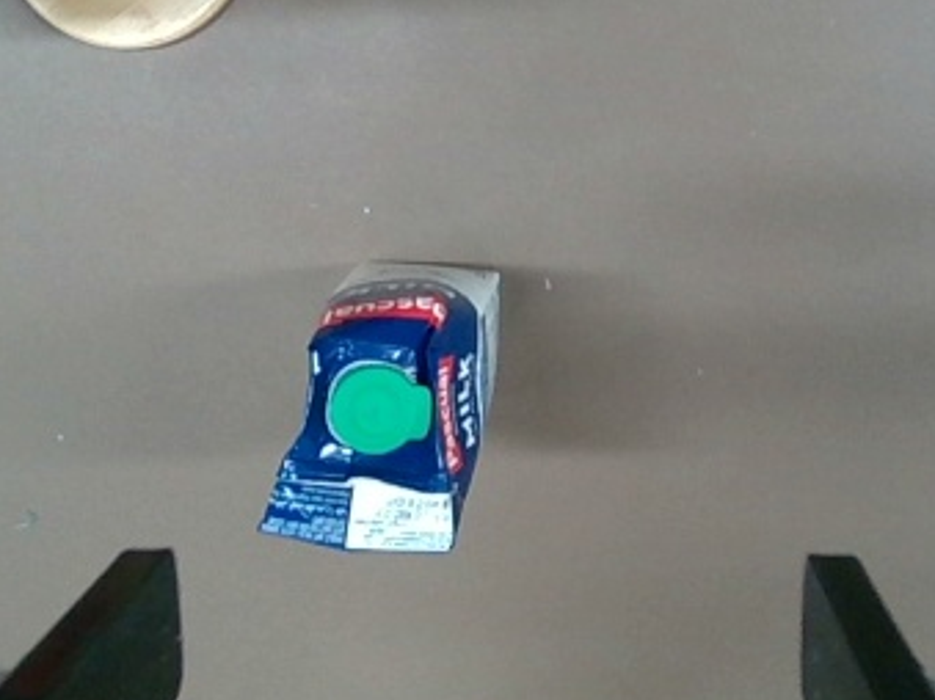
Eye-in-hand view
<question>Is the green cap left or right of the robot hand?</question>
<answer>left</answer>
